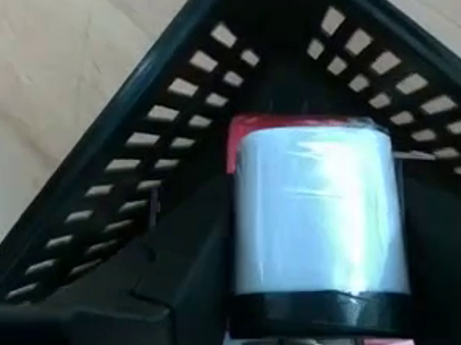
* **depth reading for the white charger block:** 0.09 m.
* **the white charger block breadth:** 0.03 m.
